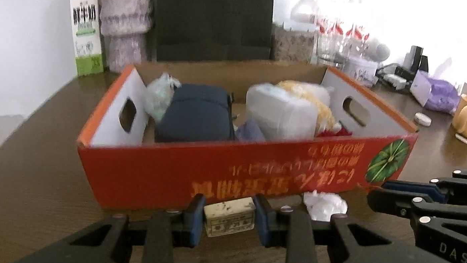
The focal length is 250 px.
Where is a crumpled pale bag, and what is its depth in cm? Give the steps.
Location: (159, 97)
Endpoints: (148, 114), (169, 75)
Span in the image = √((169 - 148)² + (114 - 75)²) = 44 px
Real span ≈ 5.8 cm
Distance from the camera = focal length · real span / span in the image = 250 · 5.8 / 44 = 33.0 cm
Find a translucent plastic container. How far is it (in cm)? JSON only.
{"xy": [281, 117], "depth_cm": 25.7}
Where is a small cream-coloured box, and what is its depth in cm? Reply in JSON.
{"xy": [229, 216], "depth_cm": 13.1}
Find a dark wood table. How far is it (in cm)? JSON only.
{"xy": [33, 155], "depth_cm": 25.8}
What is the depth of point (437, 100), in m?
0.460
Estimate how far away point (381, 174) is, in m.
0.231
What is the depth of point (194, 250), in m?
0.178
